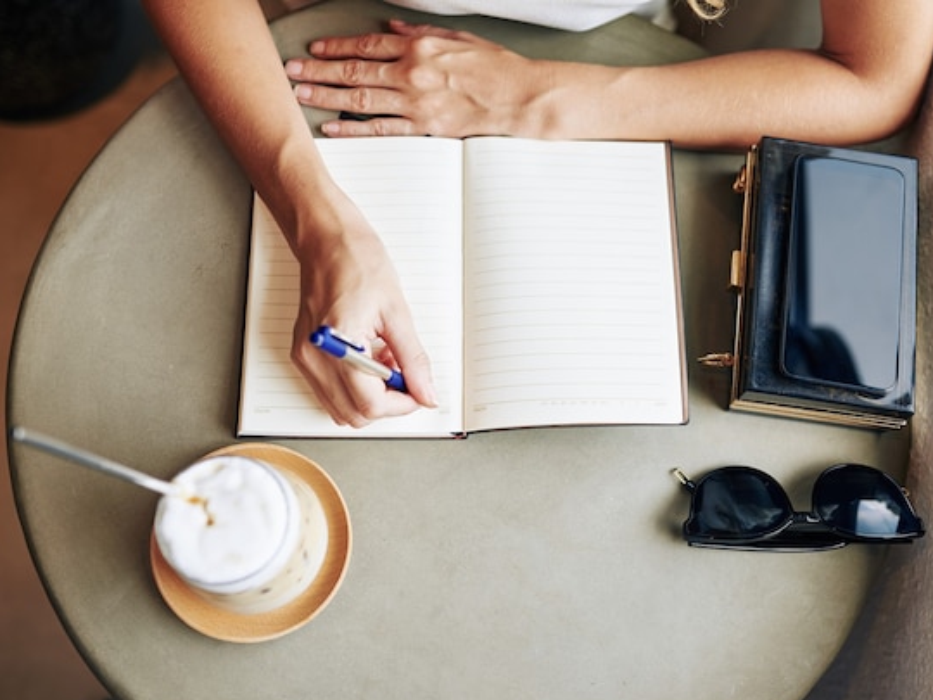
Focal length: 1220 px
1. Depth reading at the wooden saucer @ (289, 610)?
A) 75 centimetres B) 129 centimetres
A) 75 centimetres
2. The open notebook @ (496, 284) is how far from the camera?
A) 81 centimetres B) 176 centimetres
A) 81 centimetres
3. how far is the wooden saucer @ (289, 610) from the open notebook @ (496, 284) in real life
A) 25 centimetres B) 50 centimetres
A) 25 centimetres
